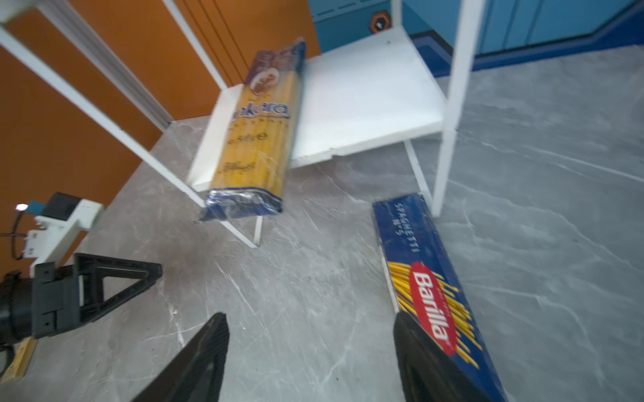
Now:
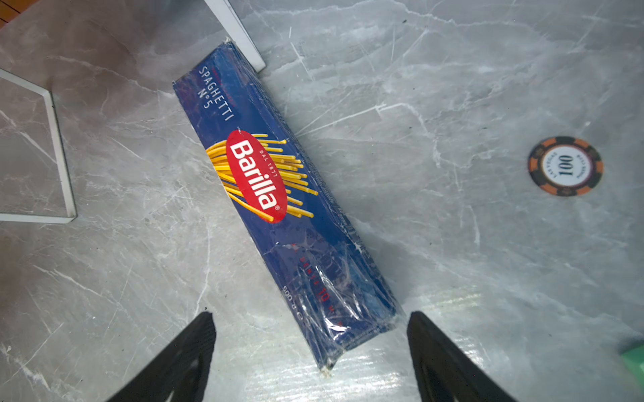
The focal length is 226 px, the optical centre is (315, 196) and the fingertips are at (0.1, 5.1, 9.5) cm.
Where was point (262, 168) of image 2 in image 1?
[438, 303]
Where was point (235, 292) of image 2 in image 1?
[367, 382]
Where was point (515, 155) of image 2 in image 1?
out of view
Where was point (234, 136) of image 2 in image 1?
[418, 266]
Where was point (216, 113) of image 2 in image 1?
[405, 242]
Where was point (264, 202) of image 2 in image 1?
[436, 332]
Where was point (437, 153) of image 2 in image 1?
[600, 372]
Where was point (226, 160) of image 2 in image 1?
[407, 280]
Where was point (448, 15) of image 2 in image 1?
[623, 256]
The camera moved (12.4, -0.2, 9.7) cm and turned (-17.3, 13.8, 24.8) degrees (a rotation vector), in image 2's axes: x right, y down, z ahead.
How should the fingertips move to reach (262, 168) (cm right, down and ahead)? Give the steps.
In image 1: (438, 303)
Lens distortion: small
Corrected for the turn = (438, 303) rotated by (17.3, -13.8, -24.8) degrees = (385, 183)
Shift in x = 385 - 262 = 123 px
Pixels from centre = 385 - 315 = 70 px
Depth = (focal length * move right - pixels from centre * move ahead) / shift = (226 * 12.4 - 70 * 9.7) / 123 = (2802.4 - 679) / 123 = 2123.4 / 123 = 17.3 cm
Right of the camera = (x - centre x) * depth / focal length = (262 - 315) * 17.3 / 226 = -4.1 cm
Down from the camera = (y - centre y) * depth / focal length = (168 - 196) * 17.3 / 226 = -2.1 cm
Offset = (right, down, depth) - fingertips = (-4.1, -2.1, 17.3) - (0.1, 5.1, 9.5) = (-4.2, -7.2, 7.8) cm
Would the fingertips close on that exact spot? no
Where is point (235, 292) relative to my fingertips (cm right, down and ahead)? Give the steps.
In image 1: (367, 382)
Lens distortion: small
Corrected for the turn = (367, 382) rotated by (17.3, -13.8, -24.8) degrees = (355, 264)
Shift in x = 355 - 235 = 120 px
Pixels from centre = 355 - 315 = 40 px
Depth = (focal length * move right - pixels from centre * move ahead) / shift = (226 * 12.4 - 40 * 9.7) / 120 = (2802.4 - 388) / 120 = 2414.4 / 120 = 20.1 cm
Right of the camera: about -7.1 cm
Down from the camera: about 8.0 cm
Offset = (right, down, depth) - fingertips = (-7.1, 8.0, 20.1) - (0.1, 5.1, 9.5) = (-7.2, 2.9, 10.6) cm
Would the fingertips close on that exact spot? no
